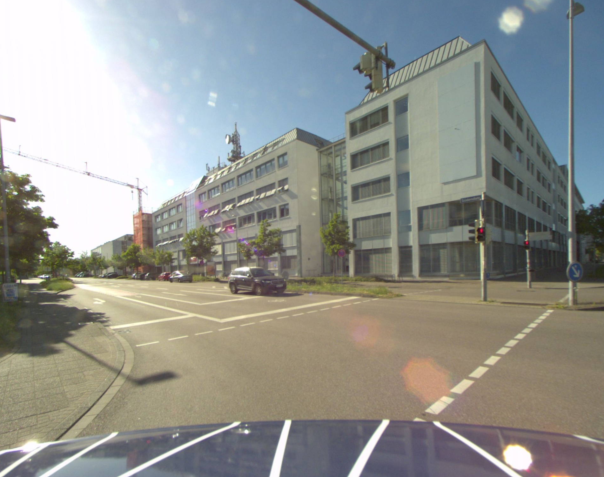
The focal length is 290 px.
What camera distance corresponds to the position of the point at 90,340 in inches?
285

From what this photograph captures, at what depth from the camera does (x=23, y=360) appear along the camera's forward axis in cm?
551

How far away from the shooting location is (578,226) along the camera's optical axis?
97.4 feet

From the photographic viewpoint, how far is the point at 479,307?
10.5 m

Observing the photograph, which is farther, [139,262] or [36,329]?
[139,262]

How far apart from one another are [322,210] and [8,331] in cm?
3694

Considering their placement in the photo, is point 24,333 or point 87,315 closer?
point 24,333

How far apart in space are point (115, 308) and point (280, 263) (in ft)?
92.7

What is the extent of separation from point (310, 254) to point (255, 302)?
25800mm

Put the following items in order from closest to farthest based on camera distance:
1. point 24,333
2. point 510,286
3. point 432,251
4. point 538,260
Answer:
point 24,333 → point 510,286 → point 432,251 → point 538,260

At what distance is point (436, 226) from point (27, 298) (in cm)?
3273

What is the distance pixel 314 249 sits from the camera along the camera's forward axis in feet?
134

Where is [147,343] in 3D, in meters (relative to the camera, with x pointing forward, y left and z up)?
(6.98, 3.98, -2.69)

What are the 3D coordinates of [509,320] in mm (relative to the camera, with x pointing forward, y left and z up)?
(8284, -5898, -2359)

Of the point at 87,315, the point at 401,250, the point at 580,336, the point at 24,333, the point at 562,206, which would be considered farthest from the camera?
the point at 562,206

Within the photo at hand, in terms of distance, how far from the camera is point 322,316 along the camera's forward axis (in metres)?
9.79

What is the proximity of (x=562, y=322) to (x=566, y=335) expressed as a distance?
1.55 meters

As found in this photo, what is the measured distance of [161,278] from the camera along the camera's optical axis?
162 ft

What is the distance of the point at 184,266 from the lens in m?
67.8

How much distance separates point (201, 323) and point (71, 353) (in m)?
3.88

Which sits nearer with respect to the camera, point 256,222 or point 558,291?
point 558,291

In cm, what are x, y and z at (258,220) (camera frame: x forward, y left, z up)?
(4595, 703, 268)

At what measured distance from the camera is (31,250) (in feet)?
53.4
